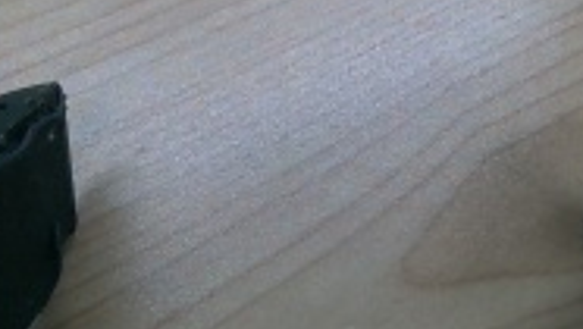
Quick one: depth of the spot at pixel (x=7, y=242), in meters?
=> Approximately 0.073 meters
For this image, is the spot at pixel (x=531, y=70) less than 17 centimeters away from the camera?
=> Yes
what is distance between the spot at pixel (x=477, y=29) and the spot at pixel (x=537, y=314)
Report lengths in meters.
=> Approximately 0.048 meters
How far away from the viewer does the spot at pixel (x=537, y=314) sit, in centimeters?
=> Approximately 10.0 centimeters
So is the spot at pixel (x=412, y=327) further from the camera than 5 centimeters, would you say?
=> Yes
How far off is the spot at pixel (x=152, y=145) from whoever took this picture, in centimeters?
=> Approximately 10.8 centimeters
